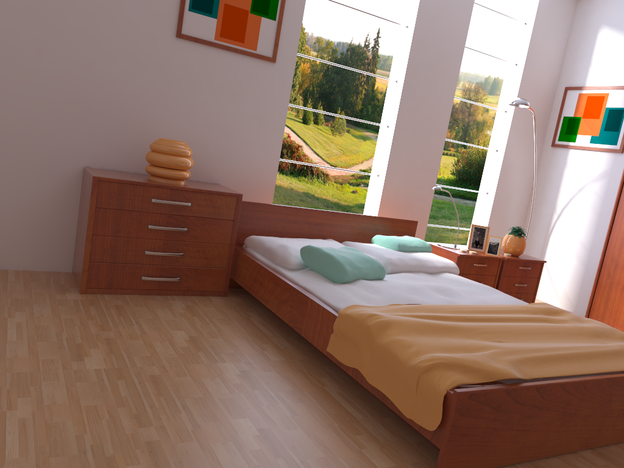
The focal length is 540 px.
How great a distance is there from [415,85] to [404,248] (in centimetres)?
132

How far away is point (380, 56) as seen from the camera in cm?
608

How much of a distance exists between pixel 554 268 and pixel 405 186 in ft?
5.17

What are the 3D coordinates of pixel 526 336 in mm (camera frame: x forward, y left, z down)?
(2288, -910, 432)

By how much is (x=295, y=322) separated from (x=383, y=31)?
448 centimetres

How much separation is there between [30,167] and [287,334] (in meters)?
1.67

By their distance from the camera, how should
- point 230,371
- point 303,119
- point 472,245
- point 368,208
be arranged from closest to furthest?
1. point 230,371
2. point 472,245
3. point 368,208
4. point 303,119

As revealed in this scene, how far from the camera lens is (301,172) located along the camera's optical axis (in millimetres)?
6054

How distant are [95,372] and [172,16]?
2.09m

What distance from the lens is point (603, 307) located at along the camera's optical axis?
3.77 metres

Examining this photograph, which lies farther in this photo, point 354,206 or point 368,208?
point 354,206

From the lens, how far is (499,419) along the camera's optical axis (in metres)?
1.77

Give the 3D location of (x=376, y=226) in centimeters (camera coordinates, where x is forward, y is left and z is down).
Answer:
(383, -46, -5)

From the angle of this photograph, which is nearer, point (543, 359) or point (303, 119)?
point (543, 359)

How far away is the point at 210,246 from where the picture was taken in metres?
3.10

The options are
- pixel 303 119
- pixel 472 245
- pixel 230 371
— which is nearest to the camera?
pixel 230 371

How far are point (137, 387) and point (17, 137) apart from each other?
170cm

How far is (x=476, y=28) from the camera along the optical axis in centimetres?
625

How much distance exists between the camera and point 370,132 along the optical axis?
623cm

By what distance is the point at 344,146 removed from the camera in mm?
6171

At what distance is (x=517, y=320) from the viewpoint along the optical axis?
249 centimetres

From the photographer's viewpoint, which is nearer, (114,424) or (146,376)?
(114,424)

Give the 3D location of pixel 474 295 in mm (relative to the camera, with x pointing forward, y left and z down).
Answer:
(3057, -919, 350)
